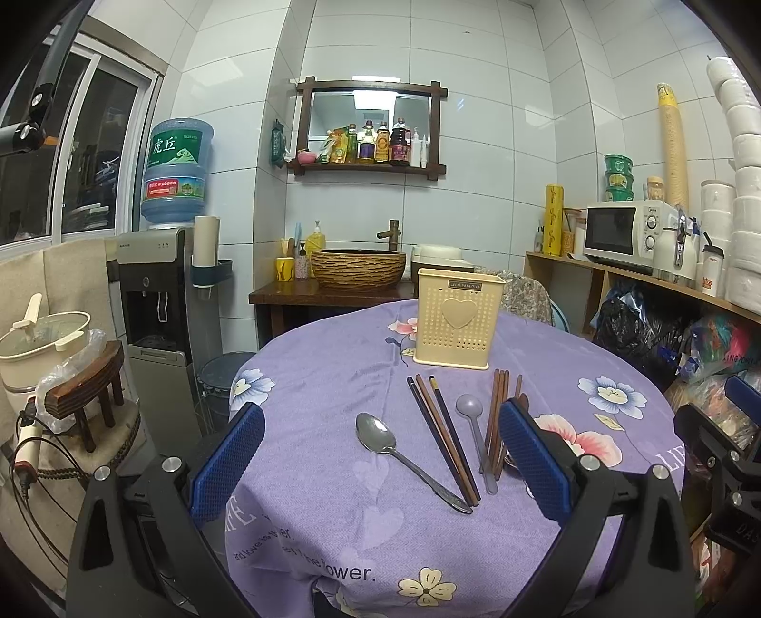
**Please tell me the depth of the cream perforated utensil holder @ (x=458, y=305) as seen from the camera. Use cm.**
45.0 cm

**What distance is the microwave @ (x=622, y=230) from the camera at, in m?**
0.791 m

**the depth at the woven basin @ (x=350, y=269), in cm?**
101.4 cm

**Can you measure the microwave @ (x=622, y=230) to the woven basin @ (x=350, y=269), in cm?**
106.6 cm

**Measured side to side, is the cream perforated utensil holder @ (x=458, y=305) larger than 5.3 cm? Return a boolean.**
True

